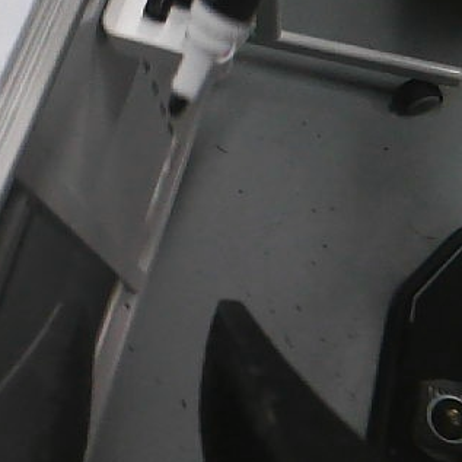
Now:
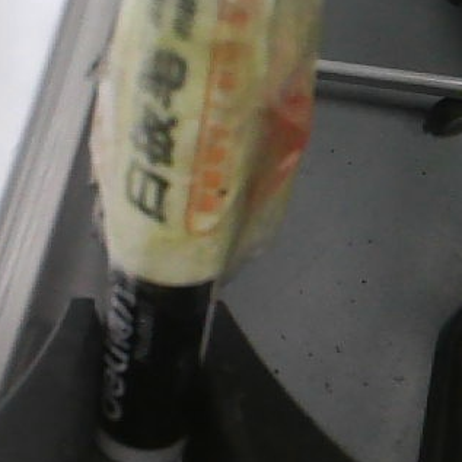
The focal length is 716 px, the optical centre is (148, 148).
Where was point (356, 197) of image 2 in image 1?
[323, 168]
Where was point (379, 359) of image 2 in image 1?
[335, 317]
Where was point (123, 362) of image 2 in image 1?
moved
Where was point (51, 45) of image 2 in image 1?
out of view
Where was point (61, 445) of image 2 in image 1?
on the gripper
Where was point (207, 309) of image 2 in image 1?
on the gripper
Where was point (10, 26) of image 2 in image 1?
out of view
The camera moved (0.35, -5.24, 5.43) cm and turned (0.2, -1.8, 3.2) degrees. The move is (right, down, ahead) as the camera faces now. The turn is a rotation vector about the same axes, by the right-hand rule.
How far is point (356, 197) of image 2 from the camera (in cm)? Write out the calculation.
Same point in image 1: (323, 168)
Lens distortion: small
With the camera's turn undone = (323, 168) rotated by (-0.2, 1.8, -3.2) degrees = (348, 160)
Parallax in y = 160 - 197 = -37 px
Pixels from centre = 160 - 148 = 12 px
Depth = (focal length × move down - pixels from centre × move ahead) / parallax = (716 × (-5.24) - 12 × 5.43) / (-37) = (-3751.84 - 65.16) / (-37) = -3817 / (-37) = 103.2 cm
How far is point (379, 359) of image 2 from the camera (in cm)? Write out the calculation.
Same point in image 1: (335, 317)
Lens distortion: small
With the camera's turn undone = (335, 317) rotated by (-0.2, 1.8, -3.2) degrees = (369, 310)
Parallax in y = 310 - 359 = -49 px
Pixels from centre = 310 - 148 = 162 px
Depth = (focal length × move down - pixels from centre × move ahead) / parallax = (716 × (-5.24) - 162 × 5.43) / (-49) = (-3751.84 - 879.66) / (-49) = -4631.5 / (-49) = 94.5 cm
